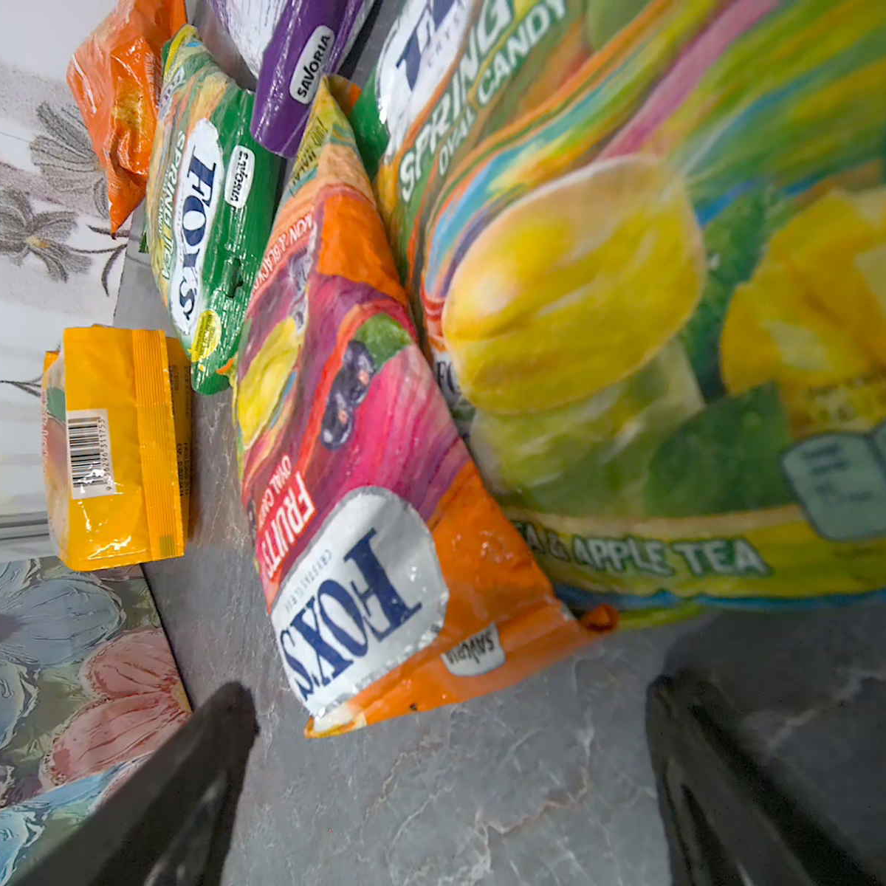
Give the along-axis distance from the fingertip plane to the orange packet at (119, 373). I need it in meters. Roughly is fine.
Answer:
0.21 m
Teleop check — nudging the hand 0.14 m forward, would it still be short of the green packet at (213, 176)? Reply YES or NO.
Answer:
YES
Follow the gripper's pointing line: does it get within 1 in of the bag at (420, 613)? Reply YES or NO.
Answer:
YES
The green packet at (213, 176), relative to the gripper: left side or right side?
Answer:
left
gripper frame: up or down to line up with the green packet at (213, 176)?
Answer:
up
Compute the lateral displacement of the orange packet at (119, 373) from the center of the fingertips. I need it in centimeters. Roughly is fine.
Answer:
19 cm left
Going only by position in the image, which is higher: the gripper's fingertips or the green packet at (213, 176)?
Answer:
the green packet at (213, 176)
